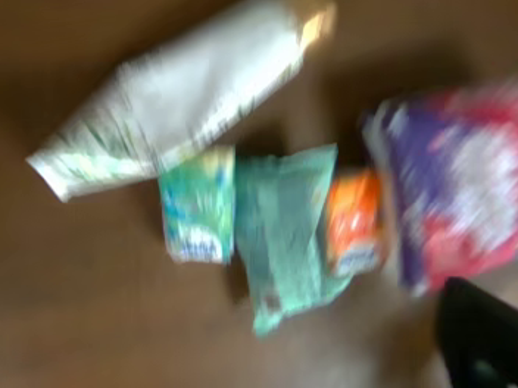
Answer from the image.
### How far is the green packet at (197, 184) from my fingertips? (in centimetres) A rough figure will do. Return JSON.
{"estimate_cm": 22}

